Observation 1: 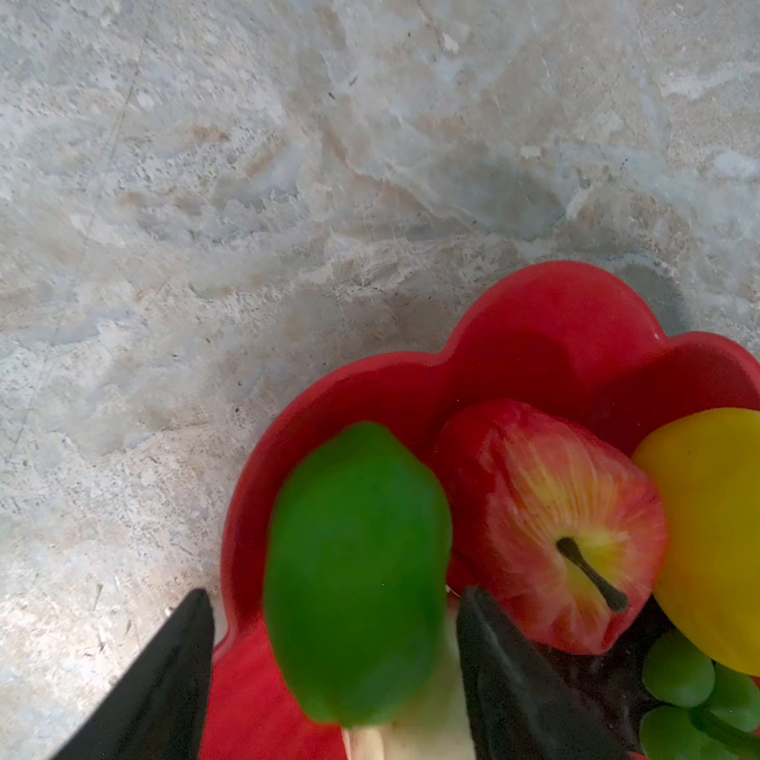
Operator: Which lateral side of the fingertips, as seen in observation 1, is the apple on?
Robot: right
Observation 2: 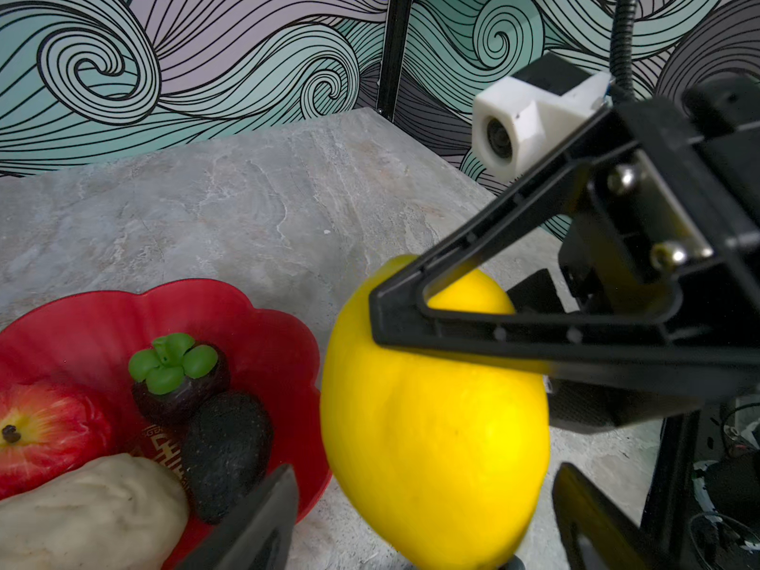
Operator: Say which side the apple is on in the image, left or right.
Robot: left
